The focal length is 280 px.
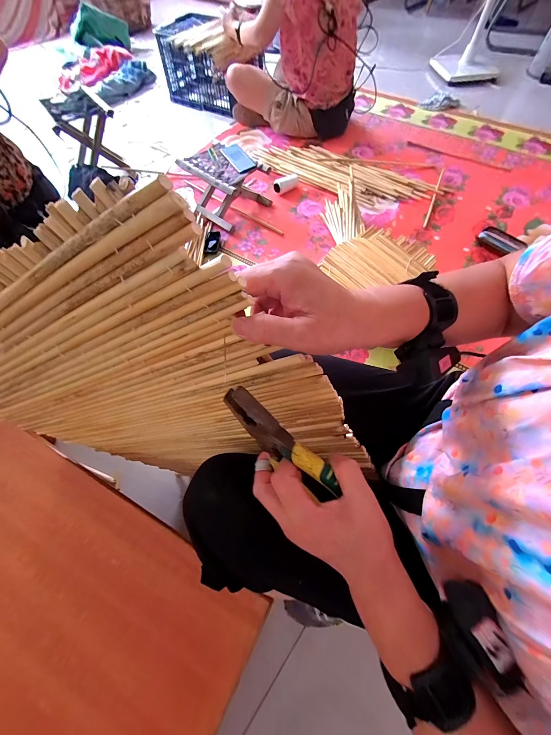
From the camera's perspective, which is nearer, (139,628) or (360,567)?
(360,567)

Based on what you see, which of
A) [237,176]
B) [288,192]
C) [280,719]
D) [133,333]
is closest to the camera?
[133,333]

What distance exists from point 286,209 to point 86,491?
116.1 cm

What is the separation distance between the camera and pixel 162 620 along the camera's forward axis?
1.334ft

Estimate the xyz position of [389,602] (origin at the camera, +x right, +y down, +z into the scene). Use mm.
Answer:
(89, 182, 220)

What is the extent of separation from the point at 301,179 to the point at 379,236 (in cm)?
54.9

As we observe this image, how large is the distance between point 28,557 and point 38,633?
10.5 cm

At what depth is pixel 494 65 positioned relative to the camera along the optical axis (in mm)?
1621

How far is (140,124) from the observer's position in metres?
1.546

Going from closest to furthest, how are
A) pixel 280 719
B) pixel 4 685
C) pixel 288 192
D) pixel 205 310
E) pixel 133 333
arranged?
pixel 205 310, pixel 133 333, pixel 4 685, pixel 280 719, pixel 288 192

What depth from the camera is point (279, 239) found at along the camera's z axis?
108.2 cm

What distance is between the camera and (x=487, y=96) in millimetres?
1561

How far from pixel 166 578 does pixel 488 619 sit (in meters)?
0.405

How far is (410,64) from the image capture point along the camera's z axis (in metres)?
1.704

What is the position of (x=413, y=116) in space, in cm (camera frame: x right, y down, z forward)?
(71.7, -130.8, 147.6)

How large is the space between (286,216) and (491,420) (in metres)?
1.119

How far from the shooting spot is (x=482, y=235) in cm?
100.9

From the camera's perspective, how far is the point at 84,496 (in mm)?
479

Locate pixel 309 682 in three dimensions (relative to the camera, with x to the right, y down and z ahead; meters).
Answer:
(0.086, 0.791, 0.710)

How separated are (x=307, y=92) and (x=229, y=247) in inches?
31.76

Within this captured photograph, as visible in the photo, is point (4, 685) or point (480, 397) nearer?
point (480, 397)

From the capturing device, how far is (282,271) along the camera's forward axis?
202 millimetres

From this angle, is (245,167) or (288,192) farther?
(288,192)
